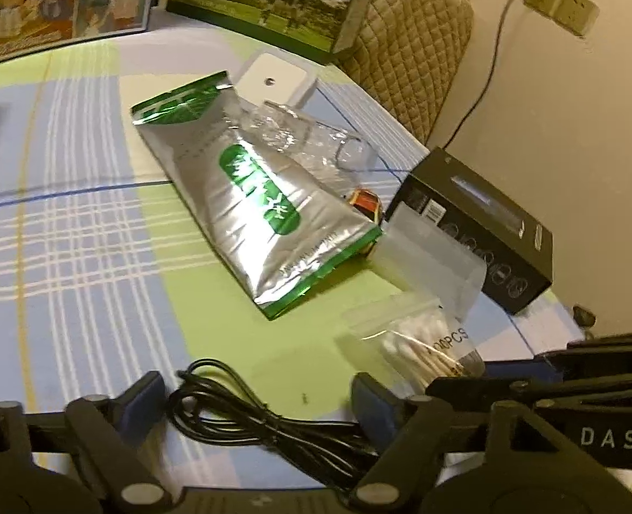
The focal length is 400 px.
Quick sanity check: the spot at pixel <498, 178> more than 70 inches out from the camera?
nope

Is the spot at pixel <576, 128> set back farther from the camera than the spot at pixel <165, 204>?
yep

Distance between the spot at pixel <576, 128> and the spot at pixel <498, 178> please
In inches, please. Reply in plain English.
The 3D distance between the spot at pixel <576, 128> and the spot at pixel <498, 178> comes to 9.0 inches.

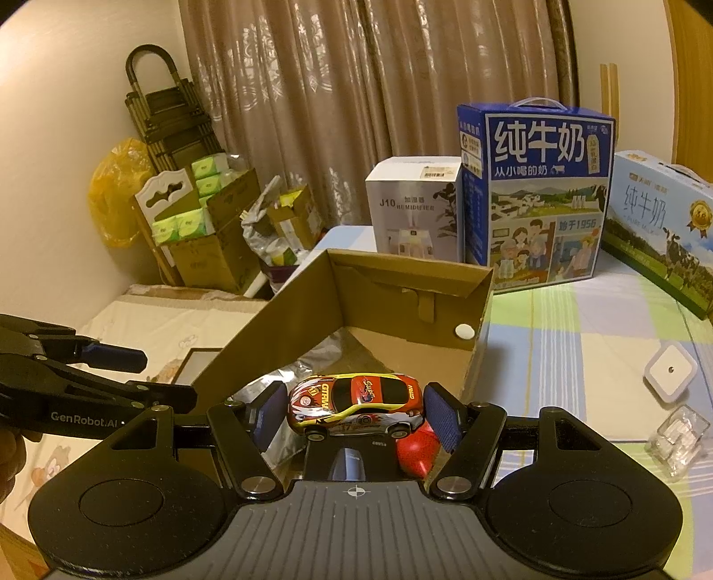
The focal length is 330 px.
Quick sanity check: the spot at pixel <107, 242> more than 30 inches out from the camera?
yep

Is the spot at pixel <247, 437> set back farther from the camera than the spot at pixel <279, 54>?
nope

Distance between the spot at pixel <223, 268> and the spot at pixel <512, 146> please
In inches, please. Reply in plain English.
The 3D distance between the spot at pixel <223, 268> and the spot at pixel <512, 146> comes to 40.8 inches.

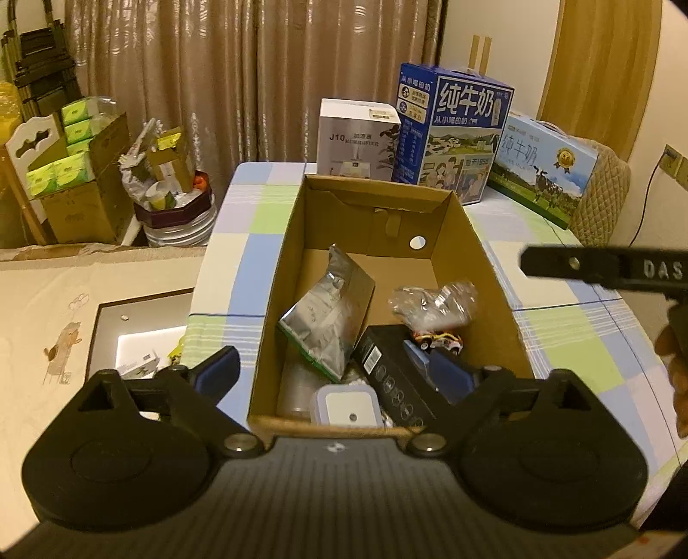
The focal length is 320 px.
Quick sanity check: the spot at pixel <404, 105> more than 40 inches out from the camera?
nope

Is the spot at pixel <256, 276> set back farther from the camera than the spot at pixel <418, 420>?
yep

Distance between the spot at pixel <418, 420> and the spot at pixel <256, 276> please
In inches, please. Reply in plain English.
The 3D distance between the spot at pixel <418, 420> and the spot at pixel <256, 276> comes to 11.7 inches.

